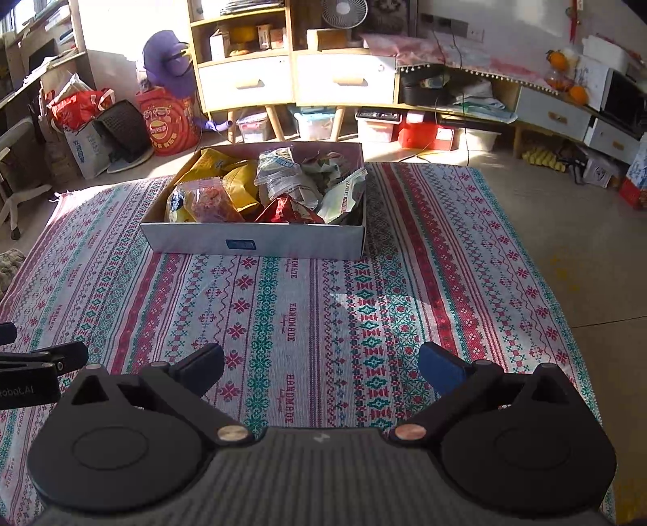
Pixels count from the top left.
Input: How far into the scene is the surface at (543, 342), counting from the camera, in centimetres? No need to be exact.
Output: 23
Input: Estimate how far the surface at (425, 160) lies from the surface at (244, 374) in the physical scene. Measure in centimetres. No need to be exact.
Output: 109
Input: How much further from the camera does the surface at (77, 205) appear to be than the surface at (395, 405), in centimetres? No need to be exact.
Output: 21
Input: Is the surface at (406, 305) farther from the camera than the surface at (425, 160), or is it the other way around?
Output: surface at (425, 160)
